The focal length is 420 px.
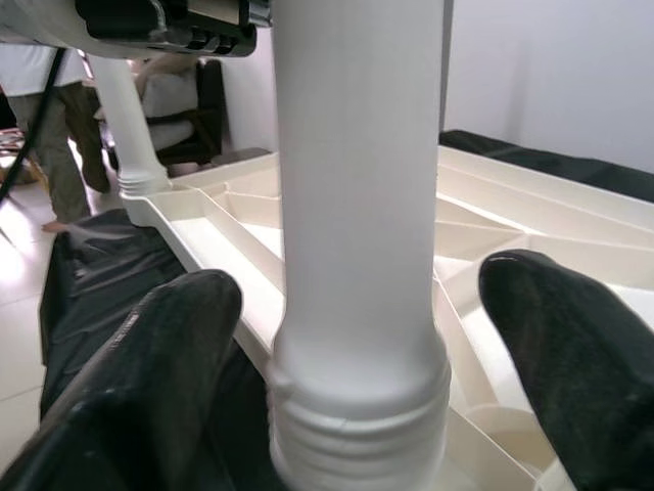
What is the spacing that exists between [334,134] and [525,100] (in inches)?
25.61

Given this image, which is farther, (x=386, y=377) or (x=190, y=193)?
(x=190, y=193)

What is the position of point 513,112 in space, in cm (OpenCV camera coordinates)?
(29.2, -20.6, 63.8)

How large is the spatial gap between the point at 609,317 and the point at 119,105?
425 millimetres

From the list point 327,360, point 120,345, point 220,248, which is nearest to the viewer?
point 120,345

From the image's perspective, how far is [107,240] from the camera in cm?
40.9

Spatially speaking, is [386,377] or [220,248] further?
[220,248]

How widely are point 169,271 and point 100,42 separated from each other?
25.7 centimetres

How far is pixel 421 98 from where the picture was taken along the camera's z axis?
69 millimetres

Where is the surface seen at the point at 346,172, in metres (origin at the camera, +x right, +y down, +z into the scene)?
(0.003, -0.013, 0.073)

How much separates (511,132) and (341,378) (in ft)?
2.178

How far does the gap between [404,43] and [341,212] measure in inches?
1.19

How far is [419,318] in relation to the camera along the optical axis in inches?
3.32

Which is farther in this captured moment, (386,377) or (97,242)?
(97,242)

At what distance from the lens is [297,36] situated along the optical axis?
0.238 feet

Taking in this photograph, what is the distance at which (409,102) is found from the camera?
0.069 m

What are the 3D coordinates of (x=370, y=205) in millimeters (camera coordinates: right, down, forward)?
(8, -7, 74)

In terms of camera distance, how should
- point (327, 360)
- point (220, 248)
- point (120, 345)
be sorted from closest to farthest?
1. point (120, 345)
2. point (327, 360)
3. point (220, 248)

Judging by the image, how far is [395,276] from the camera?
7.9 centimetres

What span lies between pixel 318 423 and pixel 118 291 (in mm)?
297

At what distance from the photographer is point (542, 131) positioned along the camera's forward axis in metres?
0.597

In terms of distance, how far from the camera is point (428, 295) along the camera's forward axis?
0.281 ft

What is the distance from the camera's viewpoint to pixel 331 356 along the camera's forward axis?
8.6 cm
